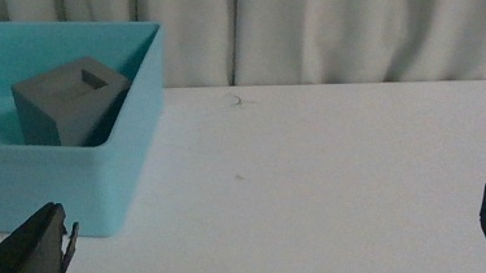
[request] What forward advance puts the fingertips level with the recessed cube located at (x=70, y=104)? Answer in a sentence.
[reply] Depth-wise, along the approach, the recessed cube located at (x=70, y=104) lies in front of the fingers by 333 millimeters.
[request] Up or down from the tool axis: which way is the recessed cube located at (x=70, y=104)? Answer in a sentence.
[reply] To aim directly at the recessed cube located at (x=70, y=104), the end effector must shift, in its own frame, down.
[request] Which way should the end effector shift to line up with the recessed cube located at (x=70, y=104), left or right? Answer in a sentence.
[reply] The side of the gripper that the recessed cube located at (x=70, y=104) is on is the left.
